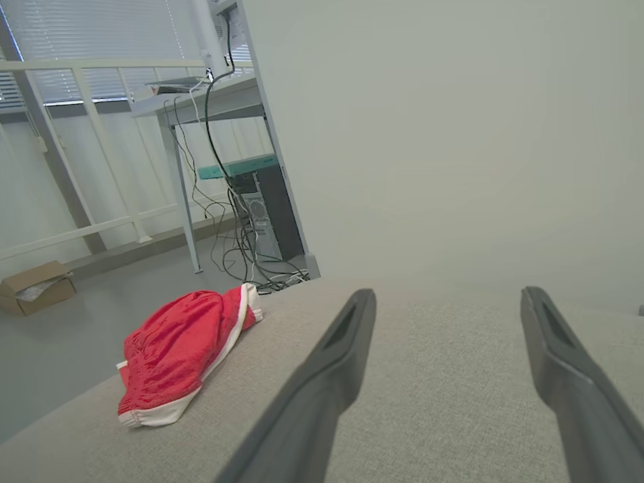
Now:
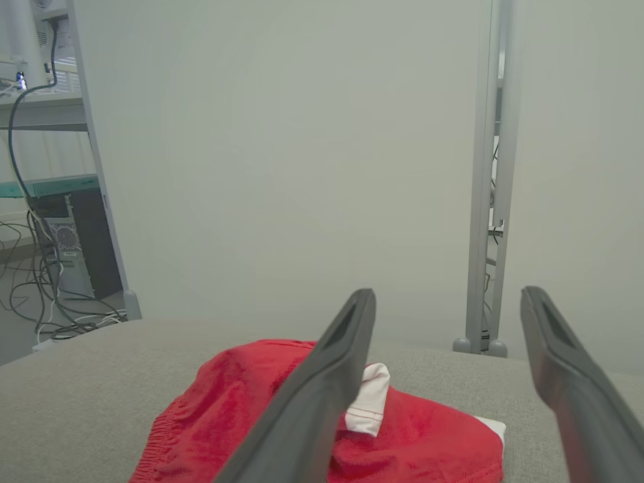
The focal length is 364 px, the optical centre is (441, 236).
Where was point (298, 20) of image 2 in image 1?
out of view
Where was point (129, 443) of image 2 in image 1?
hidden
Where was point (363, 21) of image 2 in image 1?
out of view
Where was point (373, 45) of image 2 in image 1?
out of view
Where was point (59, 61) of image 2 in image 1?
[235, 50]
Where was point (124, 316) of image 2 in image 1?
[306, 275]
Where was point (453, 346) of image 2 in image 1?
[640, 310]
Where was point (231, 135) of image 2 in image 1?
[384, 93]
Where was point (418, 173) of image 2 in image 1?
[597, 104]
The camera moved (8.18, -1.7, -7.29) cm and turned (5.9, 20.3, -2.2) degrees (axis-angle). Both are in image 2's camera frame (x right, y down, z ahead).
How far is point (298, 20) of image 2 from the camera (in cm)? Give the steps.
In image 1: out of view, so can't triangulate
Depth ~ 69.8 cm
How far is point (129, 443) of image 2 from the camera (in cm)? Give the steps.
In image 1: hidden, so can't triangulate
Depth ~ 29.5 cm
